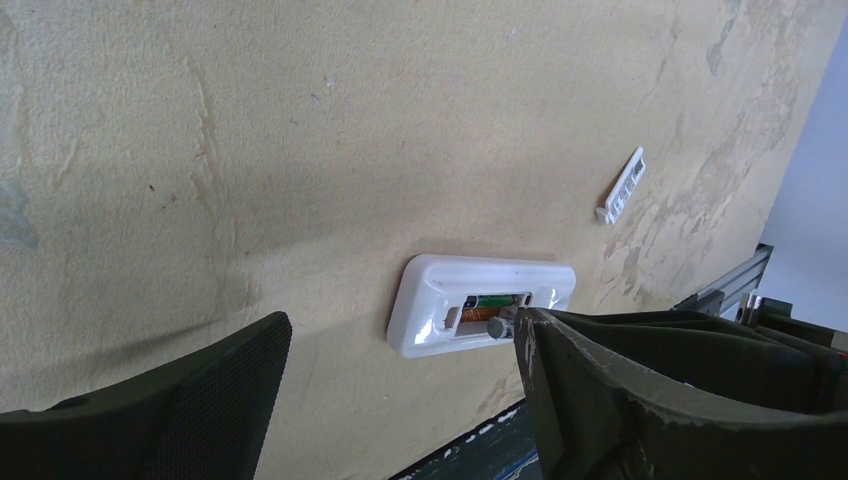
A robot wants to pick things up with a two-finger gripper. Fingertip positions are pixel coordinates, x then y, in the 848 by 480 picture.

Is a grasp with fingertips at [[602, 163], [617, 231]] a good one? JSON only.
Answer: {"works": true}

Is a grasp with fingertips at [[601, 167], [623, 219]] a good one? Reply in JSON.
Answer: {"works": true}

